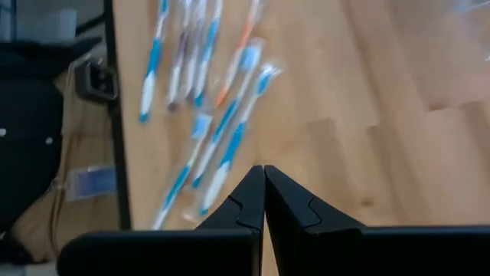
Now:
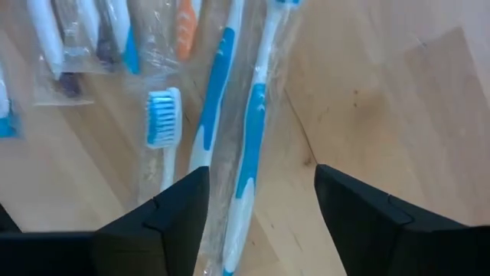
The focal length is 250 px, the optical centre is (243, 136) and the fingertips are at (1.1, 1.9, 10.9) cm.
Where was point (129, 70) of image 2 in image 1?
[195, 104]
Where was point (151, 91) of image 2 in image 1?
[200, 115]
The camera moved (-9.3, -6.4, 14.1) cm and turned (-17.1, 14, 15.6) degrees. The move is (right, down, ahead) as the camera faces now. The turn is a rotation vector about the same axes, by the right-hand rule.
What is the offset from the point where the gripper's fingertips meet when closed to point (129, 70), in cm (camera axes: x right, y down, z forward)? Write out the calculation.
In image 1: (195, 104)
Lens distortion: small, but there's too little parallax to triangulate reliably
Estimated depth ≈ 13.1 cm
Right of the camera = (x − centre x) × depth ÷ focal length = (129 − 243) × 13.1 ÷ 250 = -6.0 cm
Down from the camera = (y − centre y) × depth ÷ focal length = (70 − 136) × 13.1 ÷ 250 = -3.5 cm
Offset = (right, down, depth) − fingertips = (-6.0, -3.5, 13.1) − (1.1, 1.9, 10.9) = (-7.1, -5.4, 2.2) cm
Between the fingers? no
